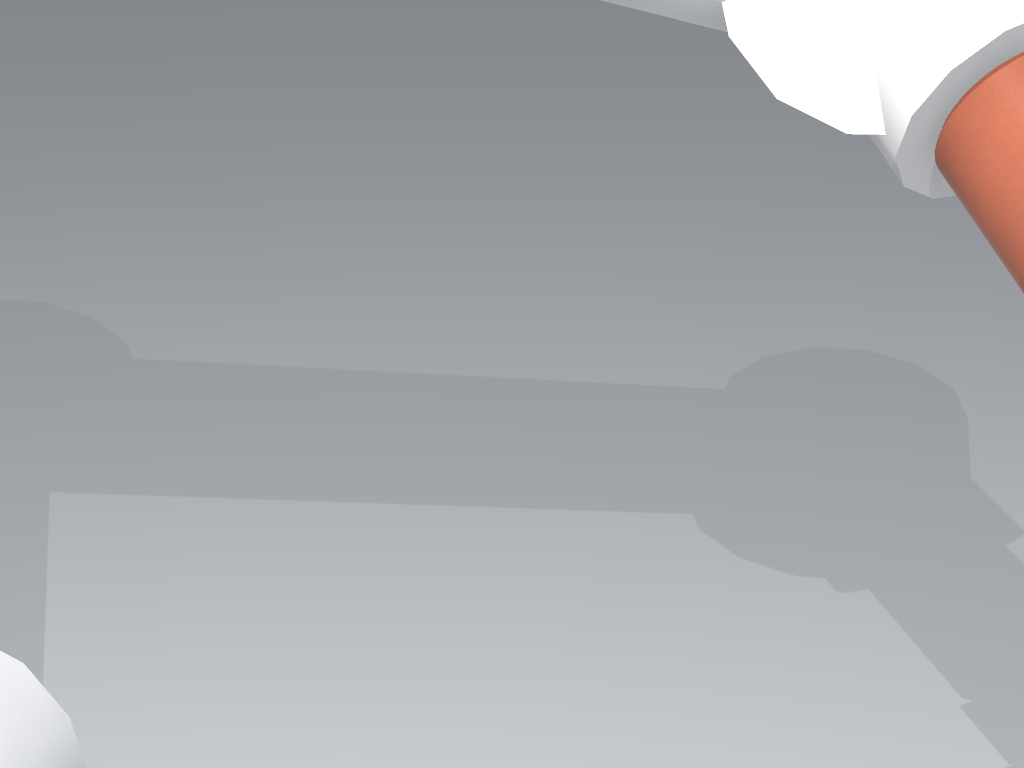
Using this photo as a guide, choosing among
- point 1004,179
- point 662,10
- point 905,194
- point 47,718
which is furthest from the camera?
point 905,194

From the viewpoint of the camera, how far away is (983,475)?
1192mm

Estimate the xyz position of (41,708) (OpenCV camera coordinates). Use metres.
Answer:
(-0.148, 0.102, 0.579)

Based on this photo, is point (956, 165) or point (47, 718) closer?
point (956, 165)

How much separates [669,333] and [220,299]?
40.8cm

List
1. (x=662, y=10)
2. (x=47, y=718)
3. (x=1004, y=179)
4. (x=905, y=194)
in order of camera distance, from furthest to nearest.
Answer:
(x=905, y=194) > (x=47, y=718) > (x=662, y=10) > (x=1004, y=179)

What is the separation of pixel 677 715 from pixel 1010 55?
1.483ft

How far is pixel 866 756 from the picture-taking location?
841mm

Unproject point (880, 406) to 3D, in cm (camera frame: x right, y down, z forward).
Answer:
(26.6, 1.6, 133.1)

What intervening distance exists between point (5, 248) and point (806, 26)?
1437 millimetres

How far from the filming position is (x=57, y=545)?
42.97 inches

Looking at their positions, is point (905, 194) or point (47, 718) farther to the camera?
point (905, 194)

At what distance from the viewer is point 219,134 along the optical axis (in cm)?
247.1

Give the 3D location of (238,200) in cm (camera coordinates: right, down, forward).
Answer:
(-30.5, -20.4, 205.2)

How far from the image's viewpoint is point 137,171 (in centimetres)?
222.2

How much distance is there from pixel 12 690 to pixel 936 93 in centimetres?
33.1

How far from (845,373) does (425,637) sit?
0.55m

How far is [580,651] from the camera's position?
3.112 ft

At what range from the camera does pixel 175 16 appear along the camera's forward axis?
153.29 inches

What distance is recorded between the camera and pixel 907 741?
2.804 ft

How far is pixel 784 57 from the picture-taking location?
52.9 centimetres

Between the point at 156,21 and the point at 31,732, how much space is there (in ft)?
11.15
